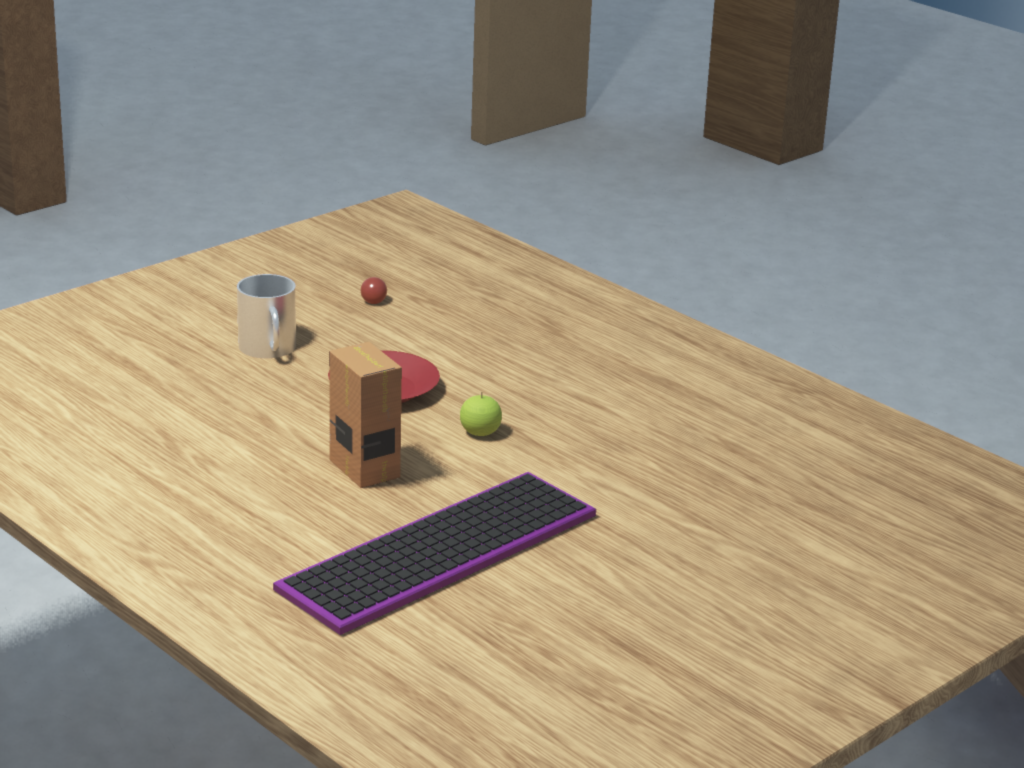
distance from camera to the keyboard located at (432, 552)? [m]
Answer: about 2.61 meters
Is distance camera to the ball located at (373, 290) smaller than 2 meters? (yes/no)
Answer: no
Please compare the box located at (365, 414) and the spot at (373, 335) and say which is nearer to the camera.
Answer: the box located at (365, 414)
